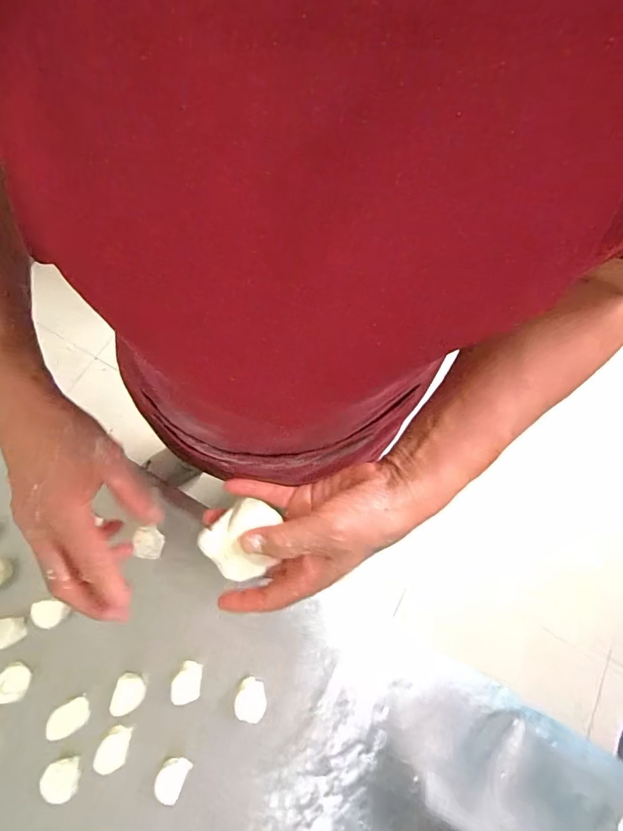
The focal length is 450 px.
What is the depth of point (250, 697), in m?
0.489
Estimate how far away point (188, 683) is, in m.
0.496
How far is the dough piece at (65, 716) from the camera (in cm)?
48.8
